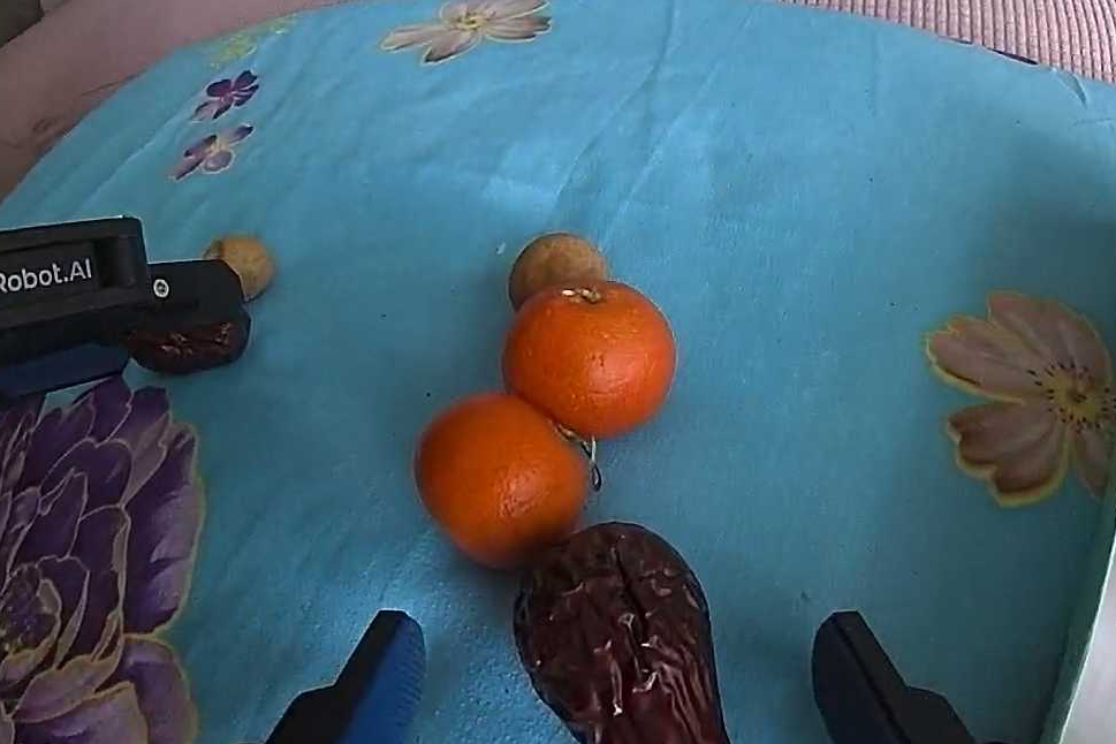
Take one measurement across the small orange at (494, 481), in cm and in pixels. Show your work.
Physical size: about 2.9 cm
Opposite edges: (441, 526), (558, 429)
Size in the image = sqrt((558 - 441)^2 + (526 - 429)^2) = 152 px
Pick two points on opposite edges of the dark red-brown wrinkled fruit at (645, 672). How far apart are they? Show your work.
Physical size: about 2.9 cm
Opposite edges: (558, 717), (711, 640)
Size in the image = sqrt((711 - 558)^2 + (717 - 640)^2) = 171 px
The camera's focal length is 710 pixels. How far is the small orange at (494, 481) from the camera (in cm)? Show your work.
Depth = focal length * physical size / size in the image = 710 * 2.9 / 152 = 13.5 cm
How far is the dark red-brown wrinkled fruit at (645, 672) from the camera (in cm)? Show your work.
Depth = focal length * physical size / size in the image = 710 * 2.9 / 171 = 12.0 cm
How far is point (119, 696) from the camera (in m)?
0.134
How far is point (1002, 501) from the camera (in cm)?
14.1
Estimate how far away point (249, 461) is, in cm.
16.9
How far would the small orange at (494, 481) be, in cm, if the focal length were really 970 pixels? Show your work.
Depth = focal length * physical size / size in the image = 970 * 2.9 / 152 = 18.5 cm
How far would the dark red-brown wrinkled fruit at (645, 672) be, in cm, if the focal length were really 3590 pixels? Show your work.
Depth = focal length * physical size / size in the image = 3590 * 2.9 / 171 = 60.9 cm
